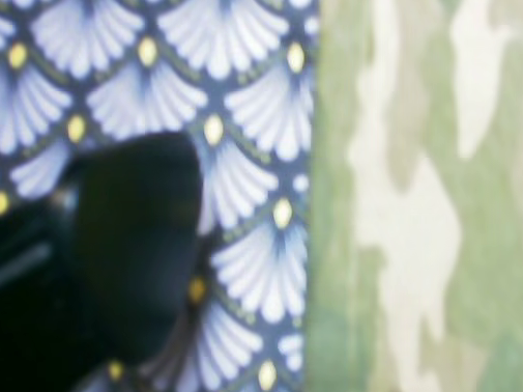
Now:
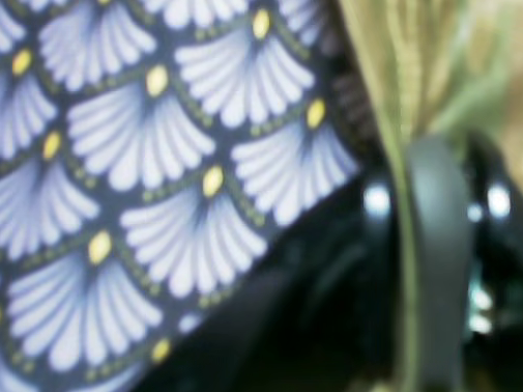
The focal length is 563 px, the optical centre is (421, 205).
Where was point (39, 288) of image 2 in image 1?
hidden
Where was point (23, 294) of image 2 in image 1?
hidden
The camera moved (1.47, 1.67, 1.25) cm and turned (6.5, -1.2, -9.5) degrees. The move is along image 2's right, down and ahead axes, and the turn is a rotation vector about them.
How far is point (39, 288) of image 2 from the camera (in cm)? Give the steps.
In image 1: hidden, so can't triangulate
Depth by eye ≈ 12.3 cm
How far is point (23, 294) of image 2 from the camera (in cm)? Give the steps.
In image 1: hidden, so can't triangulate
Depth by eye ≈ 12.4 cm
